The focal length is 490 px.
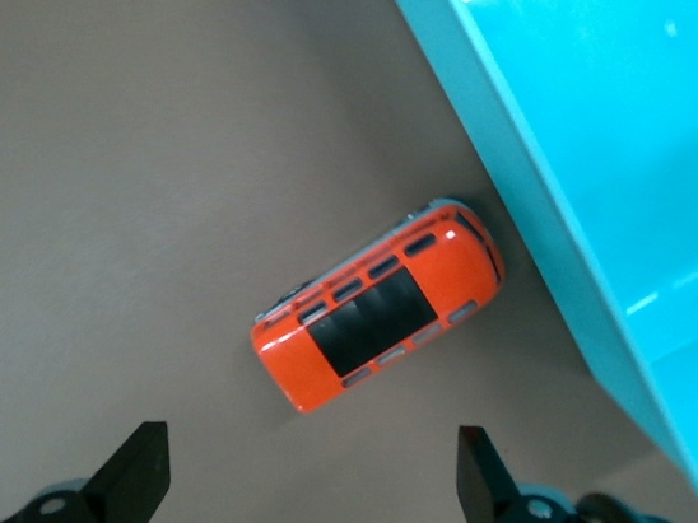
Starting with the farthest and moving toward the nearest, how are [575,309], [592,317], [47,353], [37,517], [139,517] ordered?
[47,353] → [575,309] → [592,317] → [139,517] → [37,517]

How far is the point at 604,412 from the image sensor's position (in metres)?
0.267

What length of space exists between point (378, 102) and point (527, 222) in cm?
9.5

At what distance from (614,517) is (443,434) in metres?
0.172

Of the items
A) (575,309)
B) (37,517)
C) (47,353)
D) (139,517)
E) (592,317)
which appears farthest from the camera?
(47,353)

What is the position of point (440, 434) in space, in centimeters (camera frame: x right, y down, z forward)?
(5.0, 9.5, 27.0)

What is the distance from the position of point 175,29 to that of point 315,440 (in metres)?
0.227

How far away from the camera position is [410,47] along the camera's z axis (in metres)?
0.243

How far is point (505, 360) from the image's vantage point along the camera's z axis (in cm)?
26.4

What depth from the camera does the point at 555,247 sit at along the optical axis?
0.582 ft

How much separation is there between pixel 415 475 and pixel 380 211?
5.79 inches

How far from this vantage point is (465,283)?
0.207 metres

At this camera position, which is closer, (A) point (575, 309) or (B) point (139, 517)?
(B) point (139, 517)

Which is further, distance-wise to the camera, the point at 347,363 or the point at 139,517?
the point at 347,363

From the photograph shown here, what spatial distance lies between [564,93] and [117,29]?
0.226 meters

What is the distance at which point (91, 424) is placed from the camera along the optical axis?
10.72 inches

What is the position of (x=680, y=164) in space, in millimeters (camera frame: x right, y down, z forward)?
(169, -49, 248)

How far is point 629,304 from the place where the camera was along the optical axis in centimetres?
26.0

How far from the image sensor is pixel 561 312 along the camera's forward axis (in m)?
0.255

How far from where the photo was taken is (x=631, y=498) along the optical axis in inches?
10.75

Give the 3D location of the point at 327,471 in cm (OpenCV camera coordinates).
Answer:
(-1.2, 11.7, 27.4)

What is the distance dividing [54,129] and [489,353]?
0.255m

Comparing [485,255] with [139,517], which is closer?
[139,517]
